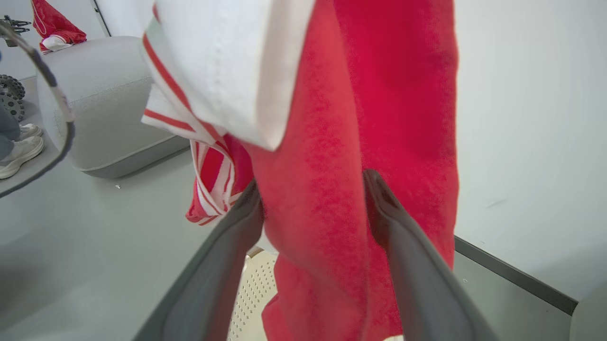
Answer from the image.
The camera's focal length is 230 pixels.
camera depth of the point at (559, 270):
39.7 cm
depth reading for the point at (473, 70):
37.5 cm
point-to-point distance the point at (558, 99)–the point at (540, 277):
34.6 cm
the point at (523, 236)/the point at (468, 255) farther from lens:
the point at (468, 255)
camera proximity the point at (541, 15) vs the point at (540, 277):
the point at (541, 15)
